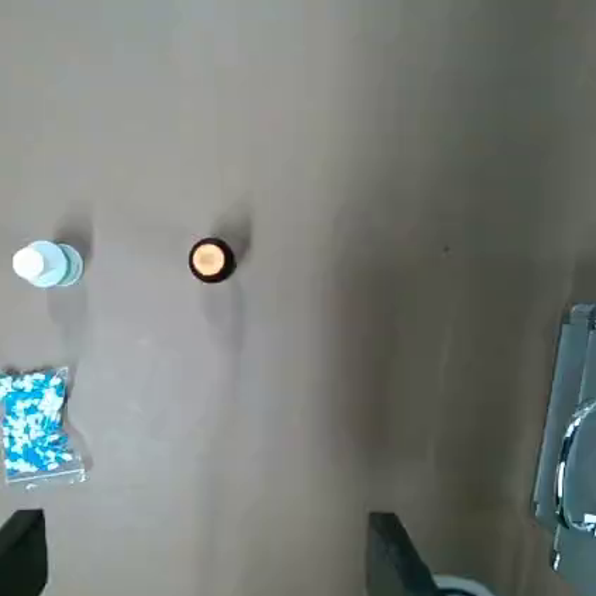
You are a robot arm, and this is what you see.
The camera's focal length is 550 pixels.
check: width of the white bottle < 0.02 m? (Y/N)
N
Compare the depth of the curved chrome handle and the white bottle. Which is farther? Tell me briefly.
the white bottle
